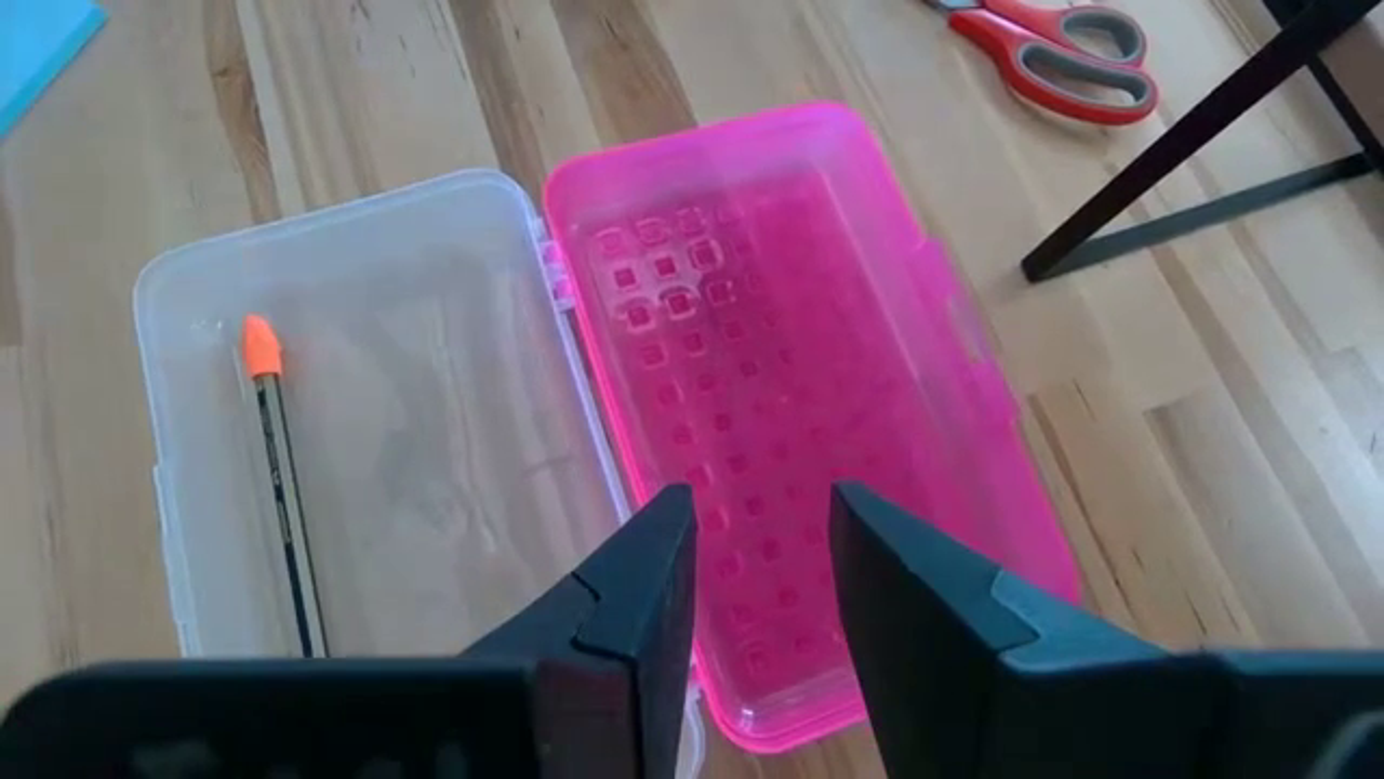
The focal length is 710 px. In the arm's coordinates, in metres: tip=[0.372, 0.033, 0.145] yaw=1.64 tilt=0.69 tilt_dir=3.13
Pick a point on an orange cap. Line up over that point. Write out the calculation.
Orange cap: at (262, 353)
Spot straight below the gripper: (704, 580)
Error right in the picture ≈ -0.163 m
Error up in the picture ≈ 0.077 m
Picture right, in the arm's axes = (cos(yaw), sin(yaw)) = (cos(1.64), sin(1.64)) = (-0.069, 0.998)
Picture up, in the arm's axes = (-sin(yaw), cos(yaw)) = (-0.998, -0.069)
Move = error right × picture right + error up × picture up = -0.163 × (-0.069, 0.998) + 0.077 × (-0.998, -0.069) = (-0.066, -0.168) m
Target = tip + move = (0.372, 0.033) + (-0.066, -0.168) = (0.306, -0.135) m
Distance to move = √((-0.066)² + (-0.168)²) = 0.180 m
Lined up before the move (within 0.02 m)? 0.180 ≥ 0.02, so no
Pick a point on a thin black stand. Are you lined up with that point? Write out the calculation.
Thin black stand: at (1207, 117)
Spot straight below the gripper: (704, 580)
Error right in the picture ≈ 0.141 m
Error up in the picture ≈ 0.126 m
Picture right, in the arm's axes = (cos(yaw), sin(yaw)) = (cos(1.64), sin(1.64)) = (-0.069, 0.998)
Picture up, in the arm's axes = (-sin(yaw), cos(yaw)) = (-0.998, -0.069)
Move = error right × picture right + error up × picture up = 0.141 × (-0.069, 0.998) + 0.126 × (-0.998, -0.069) = (-0.135, 0.132) m
Target = tip + move = (0.372, 0.033) + (-0.135, 0.132) = (0.237, 0.165) m
Distance to move = √((-0.135)² + 0.132²) = 0.189 m
Lined up (within 0.02 m)? 0.189 ≥ 0.02, so no
